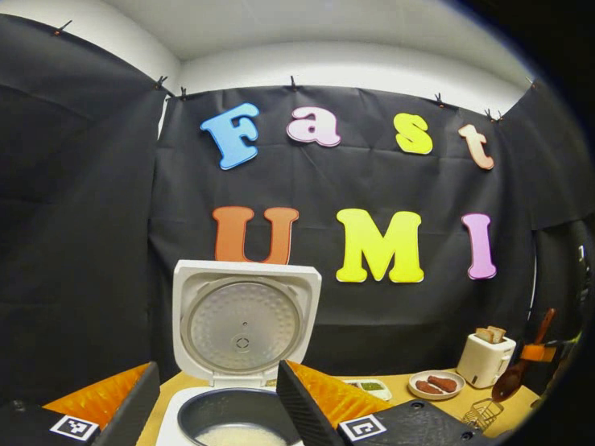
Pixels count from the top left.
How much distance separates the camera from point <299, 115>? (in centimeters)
Somewhere near 104.6 centimeters.
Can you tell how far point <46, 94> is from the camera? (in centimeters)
I'd say 42.0 centimeters.
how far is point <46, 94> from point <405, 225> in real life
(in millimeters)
1393 millimeters or so.
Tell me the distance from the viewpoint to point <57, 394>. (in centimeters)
Estimated at 33.5 centimeters.
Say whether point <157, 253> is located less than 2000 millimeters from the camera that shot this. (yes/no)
yes
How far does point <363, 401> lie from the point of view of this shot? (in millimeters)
It's roughly 83 millimeters from the lens.
